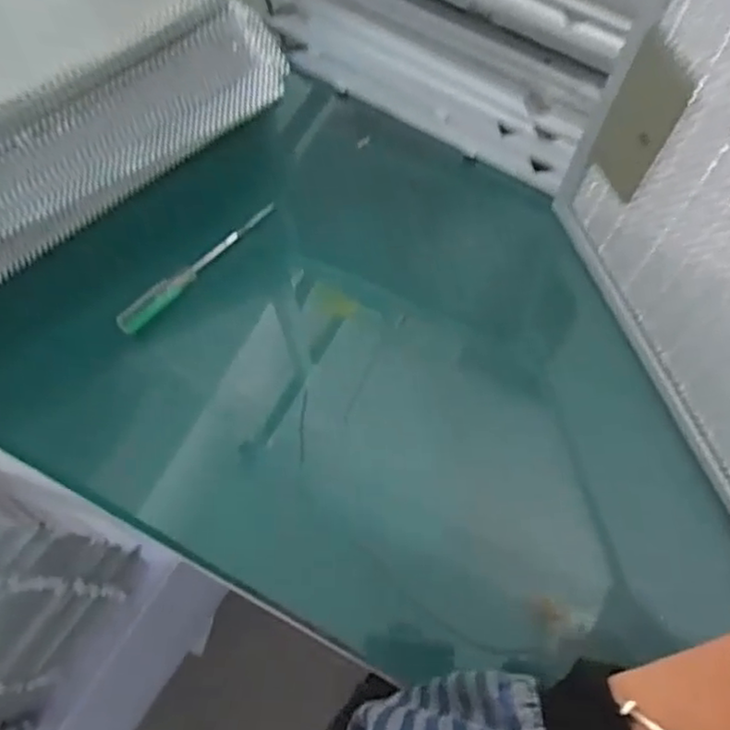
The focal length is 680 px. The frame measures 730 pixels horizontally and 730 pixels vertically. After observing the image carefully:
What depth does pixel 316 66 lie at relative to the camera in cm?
51.2

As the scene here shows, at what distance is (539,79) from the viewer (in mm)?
468

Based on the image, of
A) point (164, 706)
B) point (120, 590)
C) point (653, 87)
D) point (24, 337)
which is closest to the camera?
point (653, 87)

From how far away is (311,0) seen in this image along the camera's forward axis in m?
0.513

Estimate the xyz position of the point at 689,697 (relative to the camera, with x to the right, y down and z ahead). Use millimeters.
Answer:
(107, 110, 225)

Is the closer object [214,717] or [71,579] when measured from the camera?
[71,579]

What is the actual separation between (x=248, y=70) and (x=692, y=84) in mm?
269

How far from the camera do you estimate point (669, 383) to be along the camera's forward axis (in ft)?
1.290

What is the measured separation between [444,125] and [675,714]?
38.7cm

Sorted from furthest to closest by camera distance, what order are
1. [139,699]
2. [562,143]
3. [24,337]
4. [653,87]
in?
[139,699] > [24,337] > [562,143] > [653,87]

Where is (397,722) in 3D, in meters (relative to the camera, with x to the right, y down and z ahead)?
(0.013, 0.138, 0.263)

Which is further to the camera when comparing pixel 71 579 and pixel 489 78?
pixel 71 579

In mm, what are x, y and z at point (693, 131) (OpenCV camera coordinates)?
(150, -107, 311)

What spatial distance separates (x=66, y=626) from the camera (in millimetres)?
736

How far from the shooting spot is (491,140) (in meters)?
0.469

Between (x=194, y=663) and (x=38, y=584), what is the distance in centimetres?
66.7

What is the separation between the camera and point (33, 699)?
77.2 cm

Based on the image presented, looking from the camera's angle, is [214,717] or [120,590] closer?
[120,590]

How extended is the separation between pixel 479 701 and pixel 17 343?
0.488 m

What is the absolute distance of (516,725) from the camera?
0.242 metres

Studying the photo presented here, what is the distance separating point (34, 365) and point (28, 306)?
0.170ft

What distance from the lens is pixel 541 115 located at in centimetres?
45.7

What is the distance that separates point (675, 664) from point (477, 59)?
396mm
